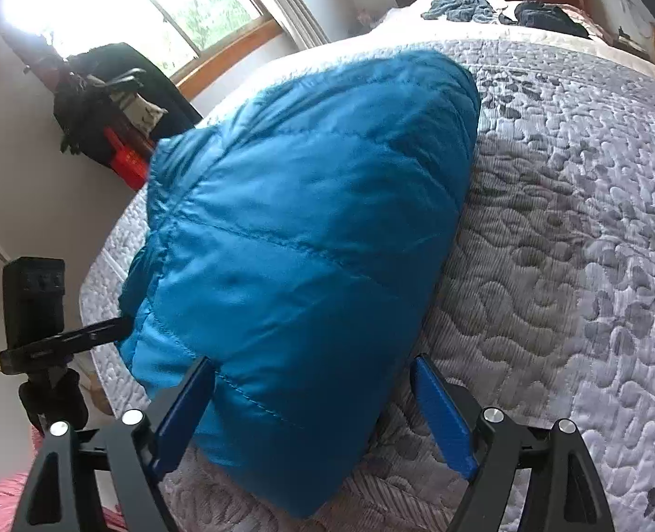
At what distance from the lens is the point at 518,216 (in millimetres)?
178

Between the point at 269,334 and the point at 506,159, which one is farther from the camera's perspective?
the point at 506,159

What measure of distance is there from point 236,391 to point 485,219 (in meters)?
0.197

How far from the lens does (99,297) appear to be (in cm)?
46.6

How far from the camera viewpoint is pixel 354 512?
128 mm

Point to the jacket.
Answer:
(308, 261)

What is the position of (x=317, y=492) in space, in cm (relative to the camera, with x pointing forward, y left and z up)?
(10.7, 0.3, -10.8)

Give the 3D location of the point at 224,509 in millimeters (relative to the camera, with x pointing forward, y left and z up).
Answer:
(156, 79, -191)

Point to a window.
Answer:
(134, 13)

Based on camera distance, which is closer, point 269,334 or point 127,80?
point 269,334

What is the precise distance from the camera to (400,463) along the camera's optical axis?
0.135 meters

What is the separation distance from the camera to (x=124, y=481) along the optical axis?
0.132ft

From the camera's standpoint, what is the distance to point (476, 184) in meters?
0.209

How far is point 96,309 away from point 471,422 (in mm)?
640

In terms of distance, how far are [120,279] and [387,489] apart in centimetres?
53.8

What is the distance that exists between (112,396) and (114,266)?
1.020 feet

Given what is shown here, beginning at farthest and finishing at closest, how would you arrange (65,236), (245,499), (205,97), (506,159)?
(205,97)
(65,236)
(506,159)
(245,499)

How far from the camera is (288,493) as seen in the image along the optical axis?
10.4 cm

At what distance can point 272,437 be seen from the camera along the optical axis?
0.339 feet
